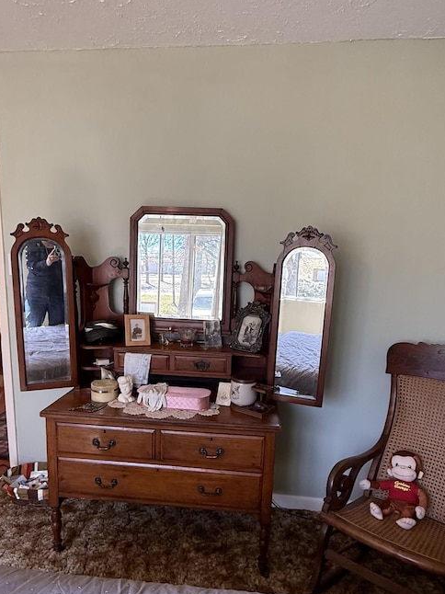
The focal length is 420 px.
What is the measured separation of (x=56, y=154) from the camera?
2.39 meters

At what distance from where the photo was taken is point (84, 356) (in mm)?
2291

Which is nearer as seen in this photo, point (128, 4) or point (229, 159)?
point (128, 4)

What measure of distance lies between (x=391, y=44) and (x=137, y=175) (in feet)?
4.65

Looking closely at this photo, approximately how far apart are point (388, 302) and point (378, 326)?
0.14 meters

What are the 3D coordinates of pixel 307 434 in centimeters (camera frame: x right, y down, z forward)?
(50, 81, 238)

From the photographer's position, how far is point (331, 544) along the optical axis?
2.10 m

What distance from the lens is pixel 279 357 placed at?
6.85 ft

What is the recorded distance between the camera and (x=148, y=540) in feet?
6.86

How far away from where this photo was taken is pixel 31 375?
215 centimetres

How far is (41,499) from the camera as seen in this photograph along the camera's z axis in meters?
2.35

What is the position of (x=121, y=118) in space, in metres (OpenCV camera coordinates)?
(-0.55, -0.96, 2.33)

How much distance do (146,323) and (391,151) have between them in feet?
5.04

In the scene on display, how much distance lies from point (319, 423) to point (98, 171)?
74.7 inches

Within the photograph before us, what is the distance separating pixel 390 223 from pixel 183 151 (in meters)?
1.16

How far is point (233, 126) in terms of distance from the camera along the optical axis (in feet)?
7.45

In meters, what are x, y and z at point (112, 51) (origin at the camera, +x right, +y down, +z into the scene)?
(-0.58, -1.29, 2.30)

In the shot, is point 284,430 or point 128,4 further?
point 284,430

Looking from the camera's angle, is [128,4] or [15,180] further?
[15,180]

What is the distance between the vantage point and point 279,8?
1.87 meters

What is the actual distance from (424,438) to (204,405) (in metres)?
1.06
